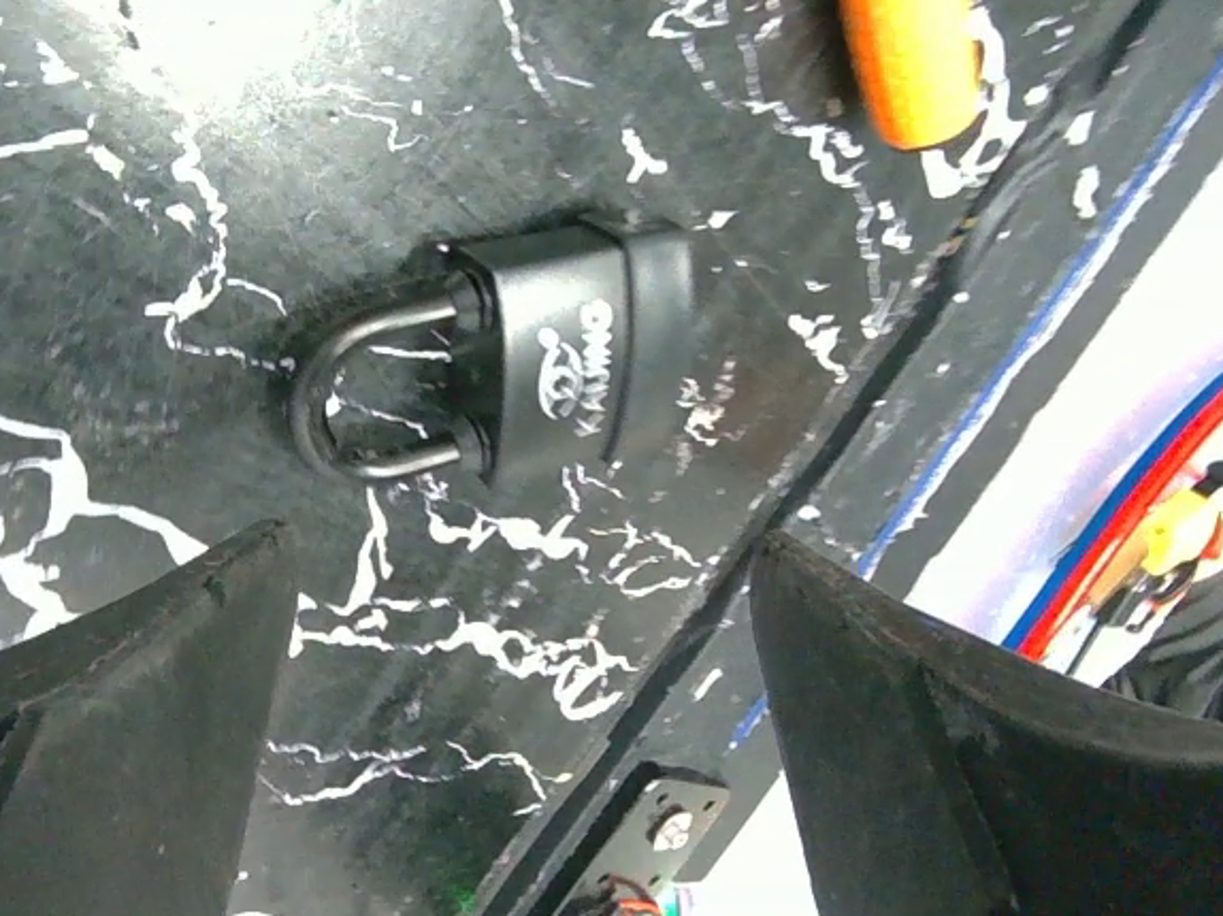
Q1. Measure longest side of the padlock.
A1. 8.8 cm.

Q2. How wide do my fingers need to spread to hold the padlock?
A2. 5.2 cm.

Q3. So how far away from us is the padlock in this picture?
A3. 18.6 cm.

